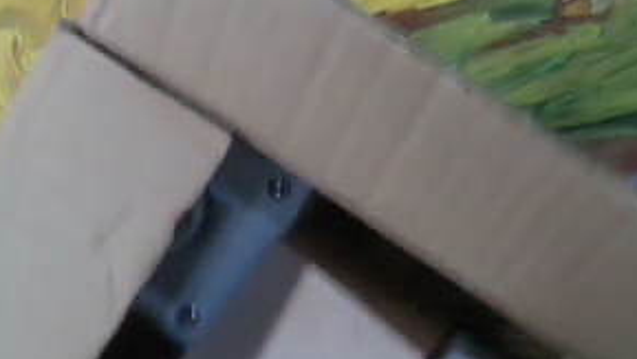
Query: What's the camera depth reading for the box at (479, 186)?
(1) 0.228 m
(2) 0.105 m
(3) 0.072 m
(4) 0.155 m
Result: (1)
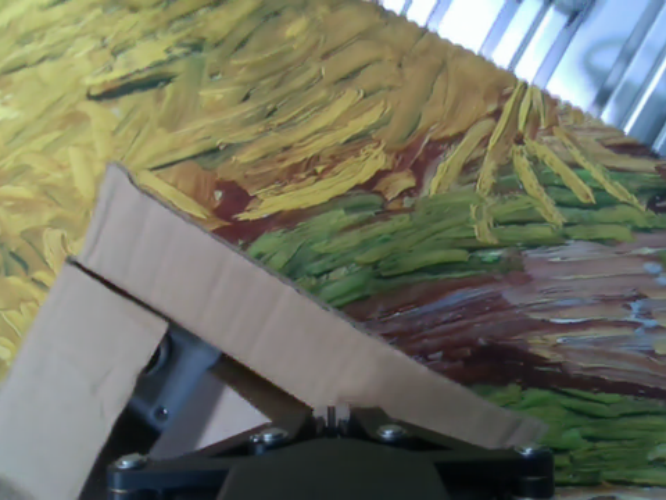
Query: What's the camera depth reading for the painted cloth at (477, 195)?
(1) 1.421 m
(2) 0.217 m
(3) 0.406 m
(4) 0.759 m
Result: (3)
